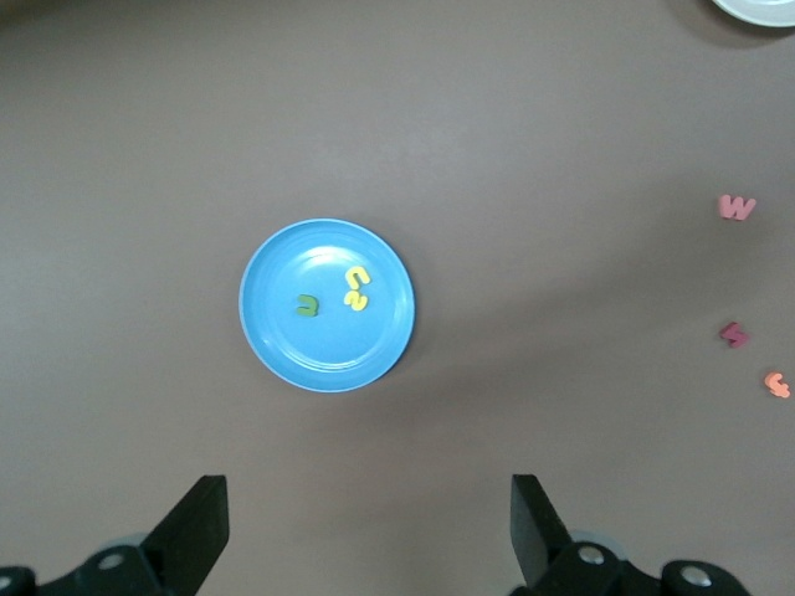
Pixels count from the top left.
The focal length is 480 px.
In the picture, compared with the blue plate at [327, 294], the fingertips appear lower.
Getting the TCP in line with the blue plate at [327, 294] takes 8 cm to the left and 4 cm up.
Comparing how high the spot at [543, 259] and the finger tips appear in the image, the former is higher.
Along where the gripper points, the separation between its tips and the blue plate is 39 cm.
